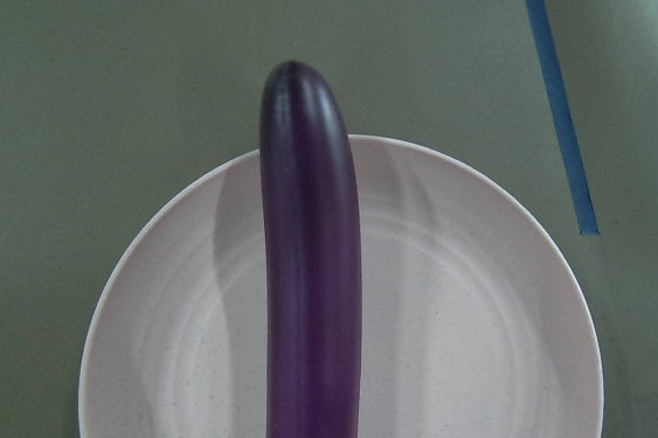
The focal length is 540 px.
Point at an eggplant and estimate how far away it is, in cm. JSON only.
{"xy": [310, 195], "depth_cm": 23.4}
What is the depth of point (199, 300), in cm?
25.8
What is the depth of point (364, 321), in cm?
26.7
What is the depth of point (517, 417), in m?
0.264
